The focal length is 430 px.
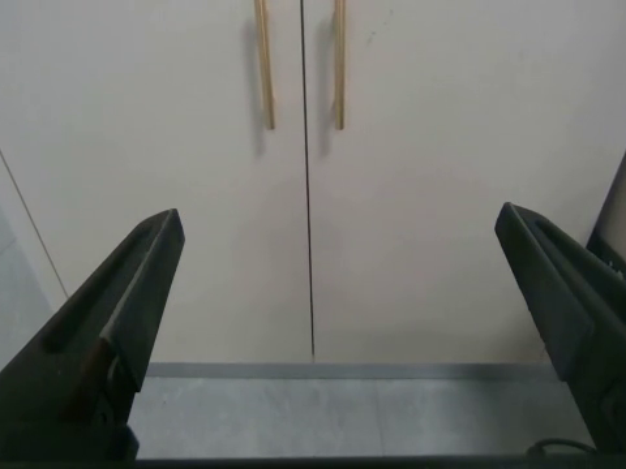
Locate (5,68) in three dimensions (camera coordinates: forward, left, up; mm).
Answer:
(479, 348, 189)

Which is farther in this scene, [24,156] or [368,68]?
[24,156]

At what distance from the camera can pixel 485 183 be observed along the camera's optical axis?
55.2 centimetres

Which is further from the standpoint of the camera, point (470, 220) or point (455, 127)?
point (470, 220)

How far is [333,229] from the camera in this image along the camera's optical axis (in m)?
0.60

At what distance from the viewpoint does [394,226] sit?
1.936 feet

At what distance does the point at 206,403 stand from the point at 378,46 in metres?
0.68

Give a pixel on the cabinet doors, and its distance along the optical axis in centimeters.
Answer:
(442, 196), 56.3 centimeters

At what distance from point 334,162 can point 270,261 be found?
7.17 inches

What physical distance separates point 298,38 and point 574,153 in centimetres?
36.4

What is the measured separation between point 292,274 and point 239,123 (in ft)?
0.79

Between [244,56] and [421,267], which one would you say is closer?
[244,56]

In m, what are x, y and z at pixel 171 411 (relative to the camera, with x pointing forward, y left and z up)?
(0.789, 0.264, -0.331)

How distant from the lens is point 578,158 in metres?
0.53

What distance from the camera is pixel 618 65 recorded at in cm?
46.8

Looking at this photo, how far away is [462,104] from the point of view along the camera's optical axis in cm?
49.5

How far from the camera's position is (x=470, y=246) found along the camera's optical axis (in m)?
0.61

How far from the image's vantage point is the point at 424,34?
0.45 meters
